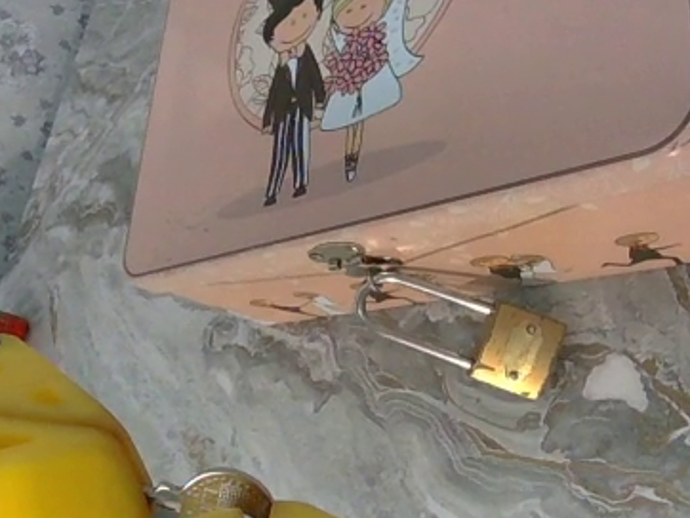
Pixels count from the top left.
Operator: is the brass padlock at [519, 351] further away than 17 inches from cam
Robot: No
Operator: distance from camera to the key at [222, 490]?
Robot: 3.7 inches
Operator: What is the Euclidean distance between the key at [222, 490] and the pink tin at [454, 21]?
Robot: 7.6 inches
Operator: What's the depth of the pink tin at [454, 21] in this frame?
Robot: 9.6 inches
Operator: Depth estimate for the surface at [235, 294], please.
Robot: 12.9 inches
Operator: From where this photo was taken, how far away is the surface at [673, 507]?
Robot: 9.5 inches
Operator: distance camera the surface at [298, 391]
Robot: 14.0 inches
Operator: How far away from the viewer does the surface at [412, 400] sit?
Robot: 12.3 inches
